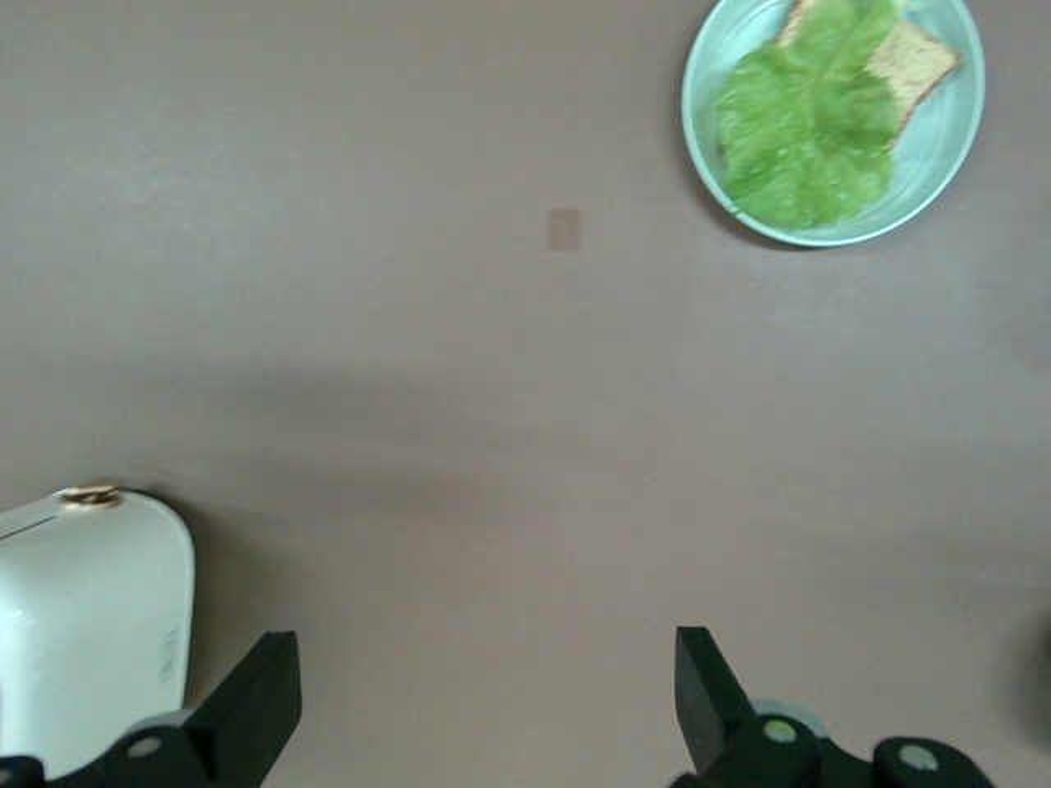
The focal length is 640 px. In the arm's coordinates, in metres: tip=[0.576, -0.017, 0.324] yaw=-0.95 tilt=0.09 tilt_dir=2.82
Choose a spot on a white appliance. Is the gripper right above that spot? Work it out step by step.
White appliance: at (82, 623)
Going straight down, the gripper lands at: (549, 421)
Error right in the image: about -0.295 m
Error up in the image: about -0.108 m
Image right, in the arm's axes = (cos(yaw), sin(yaw)) = (cos(-0.95), sin(-0.95)) = (0.582, -0.813)
Image up, in the arm's axes = (-sin(yaw), cos(yaw)) = (0.813, 0.582)
Move = error right * image right + error up * image up = -0.295 * (0.582, -0.813) + (-0.108) * (0.813, 0.582) = (-0.259, 0.177) m
Goal = tip + move = (0.576, -0.017) + (-0.259, 0.177) = (0.317, 0.160) m
Distance to move = sqrt((-0.259)^2 + 0.177^2) = 0.314 m
Lined up (within 0.02 m)? 0.314 >= 0.02, so no
